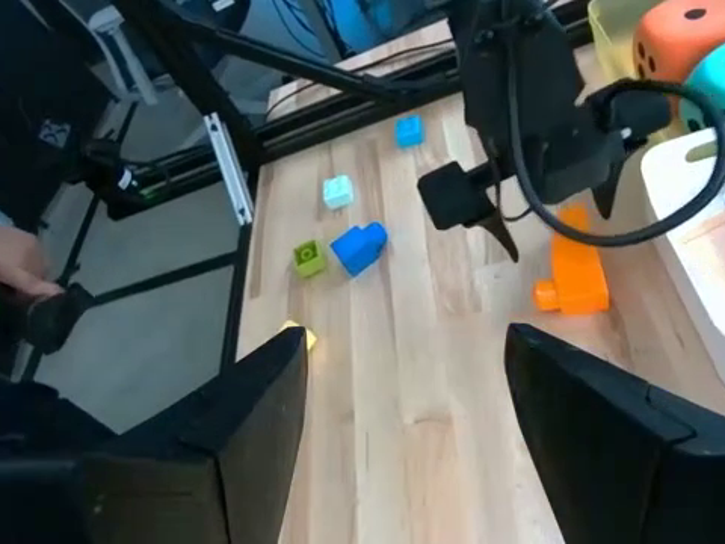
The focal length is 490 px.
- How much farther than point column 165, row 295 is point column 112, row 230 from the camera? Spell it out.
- Forty-five centimetres
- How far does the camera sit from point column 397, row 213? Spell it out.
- Fifty-seven centimetres
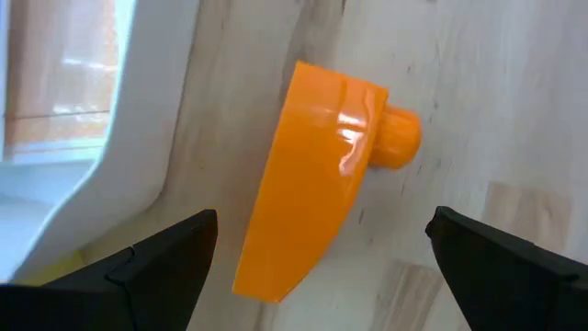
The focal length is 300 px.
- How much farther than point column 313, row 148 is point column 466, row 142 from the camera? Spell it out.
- Three centimetres
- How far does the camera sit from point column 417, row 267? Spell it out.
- Fifteen centimetres
